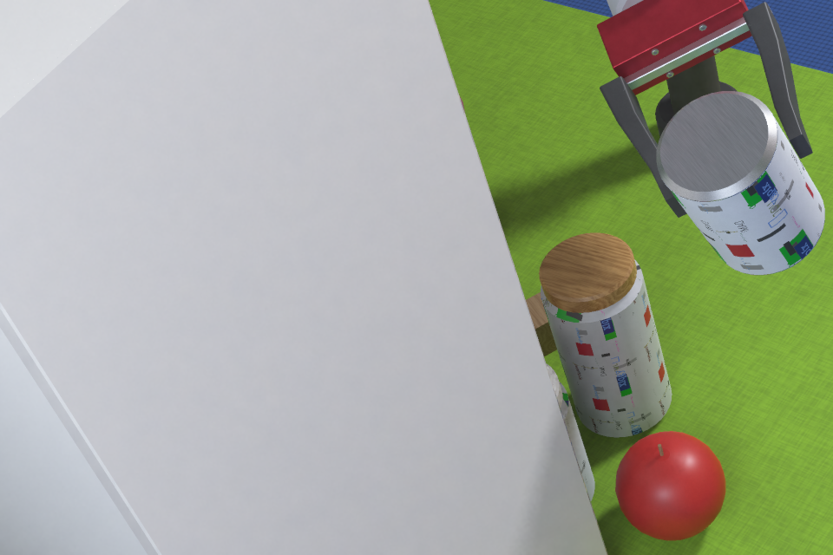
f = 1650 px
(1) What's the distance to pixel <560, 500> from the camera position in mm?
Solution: Approximately 1035mm
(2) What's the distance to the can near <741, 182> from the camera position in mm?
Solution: Approximately 946mm
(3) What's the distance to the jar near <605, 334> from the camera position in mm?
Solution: Approximately 1144mm
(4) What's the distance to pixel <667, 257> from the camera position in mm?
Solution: Approximately 1347mm
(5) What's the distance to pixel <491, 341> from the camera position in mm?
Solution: Approximately 922mm
